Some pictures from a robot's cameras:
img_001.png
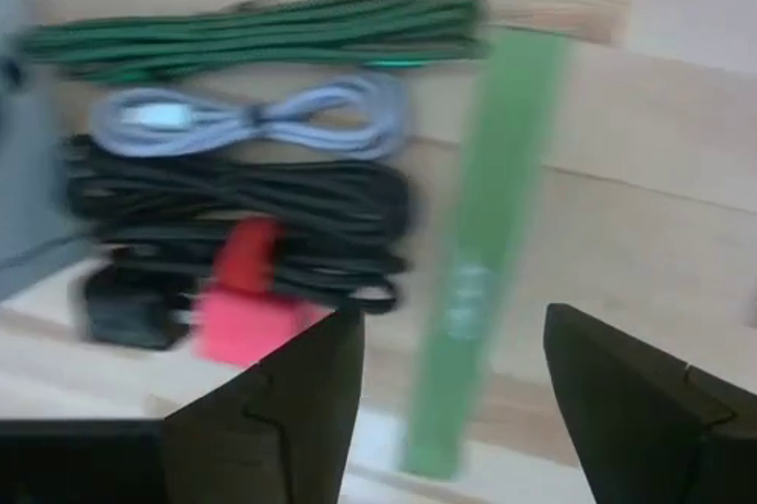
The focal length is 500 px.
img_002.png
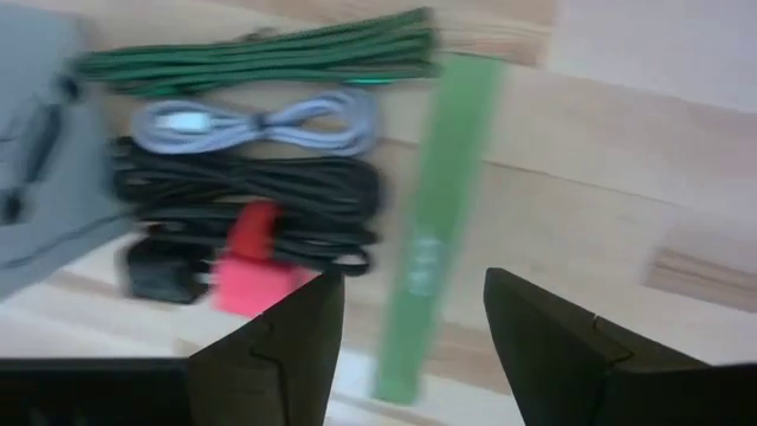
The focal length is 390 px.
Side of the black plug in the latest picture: left.
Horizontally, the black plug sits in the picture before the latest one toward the left.
